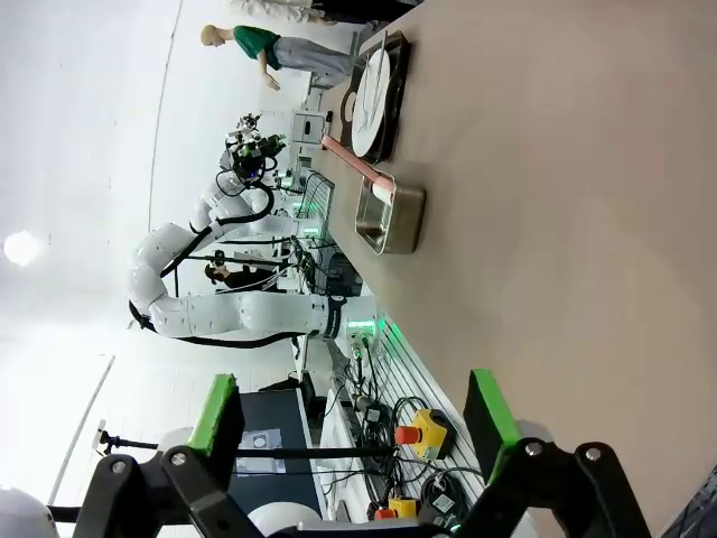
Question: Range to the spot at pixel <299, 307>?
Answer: 110.6cm

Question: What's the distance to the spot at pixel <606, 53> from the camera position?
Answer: 27.3cm

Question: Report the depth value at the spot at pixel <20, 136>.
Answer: 285.1cm

